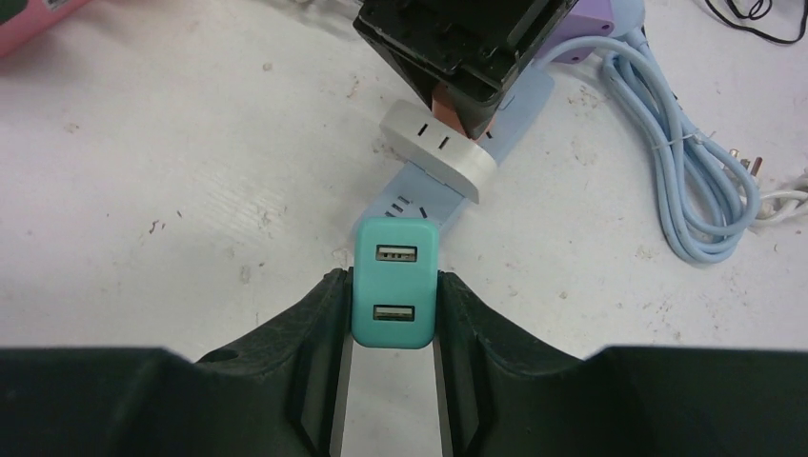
[request] If pixel rows were numbered from the bottom of the photo upward, which of the white adapter or the teal plug would sit on a lower-numbered row?
[reply] the teal plug
[request] A graduated filter darkens the photo progressively toward its top edge. Which of the teal plug or the white adapter gets darkened more?
[reply] the white adapter
[request] If the gripper traveled in a straight line from the camera to each object, which trip would be longer, the white adapter or the teal plug?
[reply] the white adapter
